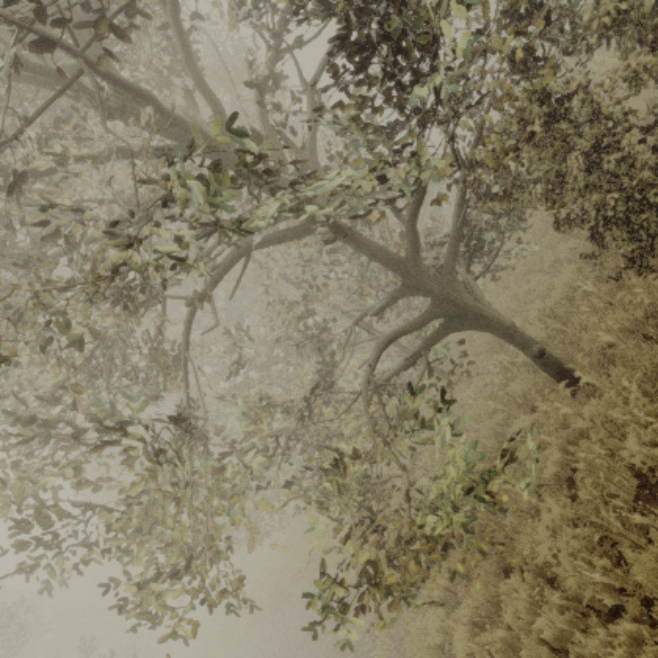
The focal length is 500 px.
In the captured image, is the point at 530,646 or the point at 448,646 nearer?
the point at 530,646

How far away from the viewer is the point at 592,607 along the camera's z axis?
4454 millimetres

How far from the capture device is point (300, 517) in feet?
61.3

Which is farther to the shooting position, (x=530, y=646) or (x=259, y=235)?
(x=530, y=646)

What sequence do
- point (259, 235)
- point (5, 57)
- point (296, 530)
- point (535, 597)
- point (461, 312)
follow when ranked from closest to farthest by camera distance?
1. point (5, 57)
2. point (259, 235)
3. point (535, 597)
4. point (461, 312)
5. point (296, 530)

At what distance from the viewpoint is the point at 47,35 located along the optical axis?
4.01m

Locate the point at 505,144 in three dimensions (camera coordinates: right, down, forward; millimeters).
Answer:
(1855, -1897, 5147)

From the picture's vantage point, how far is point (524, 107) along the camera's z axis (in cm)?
501

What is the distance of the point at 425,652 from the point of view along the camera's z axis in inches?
246

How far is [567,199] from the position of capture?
5.95 m

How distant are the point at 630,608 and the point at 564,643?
102cm

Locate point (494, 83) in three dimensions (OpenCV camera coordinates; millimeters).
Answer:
(1205, -1746, 3590)

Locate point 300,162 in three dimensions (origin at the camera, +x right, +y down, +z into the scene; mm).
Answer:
(-166, -1097, 3450)

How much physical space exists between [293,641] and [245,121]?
1240 centimetres

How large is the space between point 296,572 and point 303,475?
28.9ft

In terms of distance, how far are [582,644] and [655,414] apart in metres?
2.21

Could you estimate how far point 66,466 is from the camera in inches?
209

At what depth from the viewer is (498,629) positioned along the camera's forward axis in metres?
5.09

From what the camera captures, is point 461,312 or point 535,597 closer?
point 535,597

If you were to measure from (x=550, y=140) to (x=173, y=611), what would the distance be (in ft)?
19.7

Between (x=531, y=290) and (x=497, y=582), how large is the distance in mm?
6351

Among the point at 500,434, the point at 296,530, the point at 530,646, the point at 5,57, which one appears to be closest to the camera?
the point at 5,57

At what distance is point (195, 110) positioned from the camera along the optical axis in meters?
6.58
